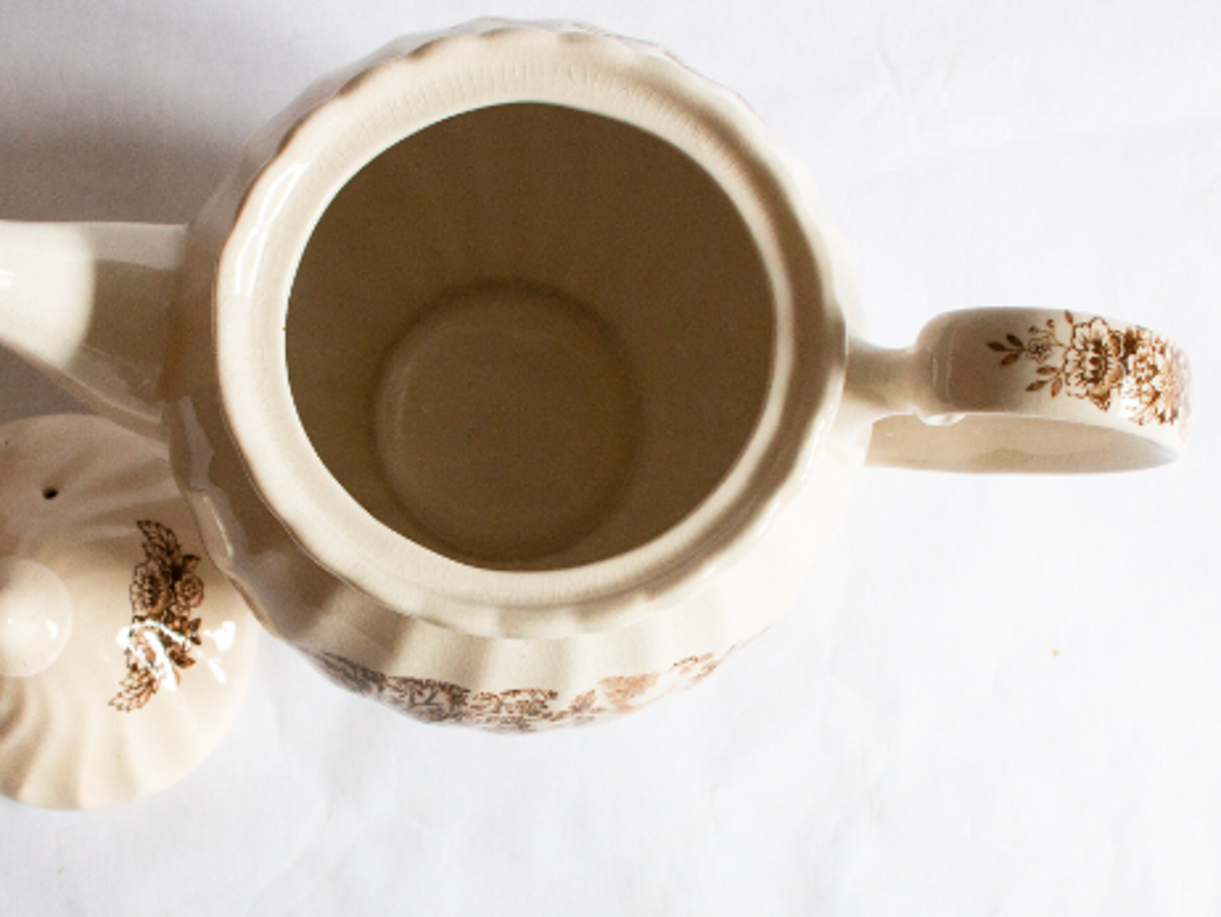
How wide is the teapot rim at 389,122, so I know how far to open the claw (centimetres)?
About 10.0 cm across.
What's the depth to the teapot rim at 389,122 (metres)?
Maybe 0.275 m.
